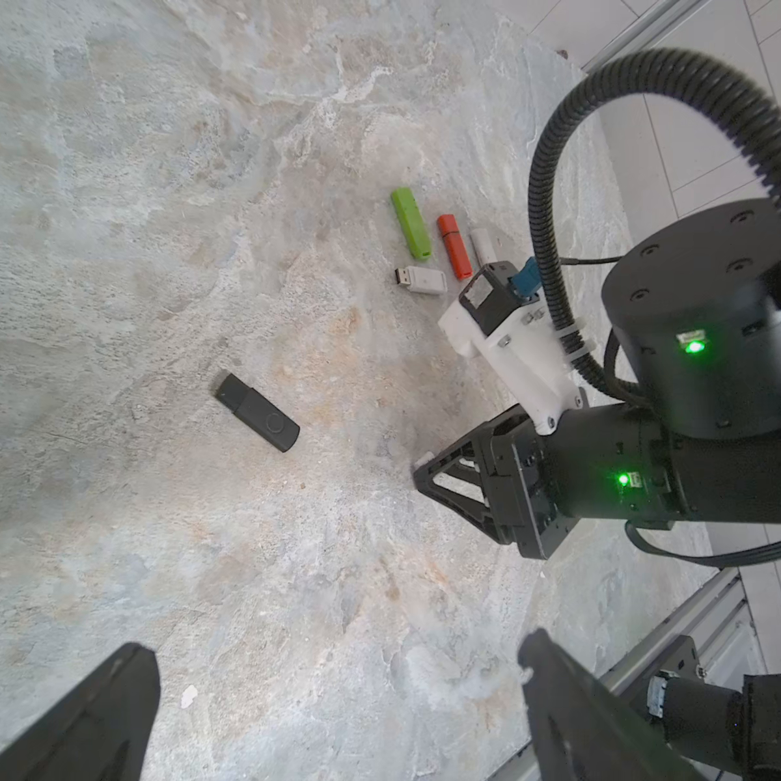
**Question:** From the camera's perspective, if the gripper moves sideways to knock the white usb drive near <421, 278> aside, is the gripper side closest to the white usb drive near <421, 278> its left or right?
**Answer:** Right

**Question:** Which direction, right or left, do you sweep the white usb drive near <421, 278> to get it closer to the gripper, as the camera sees it?
**Answer:** Left

**Question:** Using top-left origin pixel coordinates, which of the black usb drive near <257, 412> or the white usb drive near <421, 278> has the minimum vertical coordinate?
**Answer:** The white usb drive

**Question:** In the camera's view, should the gripper head right or left to get from the black usb drive near <257, 412> to the green drive near <410, 223>?
**Answer:** Right

**Question:** Starting at the black usb drive near <257, 412> in the picture, which direction, right or left, leads horizontally to the red drive near <453, 246>?
**Answer:** Right

**Question:** To bring the red drive near <453, 246> within the gripper's grasp, should the gripper travel toward the camera image's right side?
**Answer:** Yes

